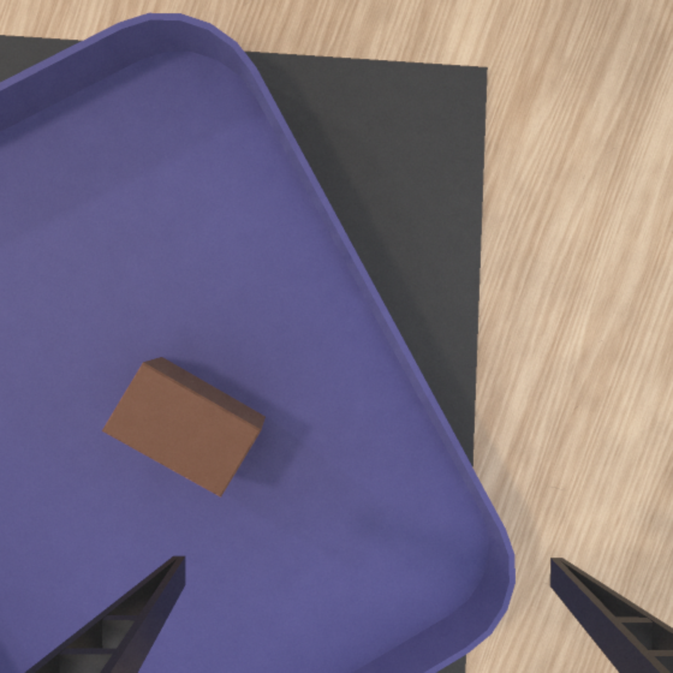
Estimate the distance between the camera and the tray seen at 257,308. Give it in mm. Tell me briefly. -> About 206 mm from the camera.
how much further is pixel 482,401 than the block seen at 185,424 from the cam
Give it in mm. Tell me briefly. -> About 40 mm further away.
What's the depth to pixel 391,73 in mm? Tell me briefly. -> Close to 210 mm.
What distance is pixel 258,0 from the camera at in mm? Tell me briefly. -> Looks like 206 mm.
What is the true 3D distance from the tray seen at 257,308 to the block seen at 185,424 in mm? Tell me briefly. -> 54 mm or so.
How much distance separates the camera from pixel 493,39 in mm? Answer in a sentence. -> The camera is 214 mm from pixel 493,39.
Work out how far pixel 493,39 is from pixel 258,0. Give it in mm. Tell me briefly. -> ~98 mm
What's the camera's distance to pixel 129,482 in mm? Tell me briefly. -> 205 mm.
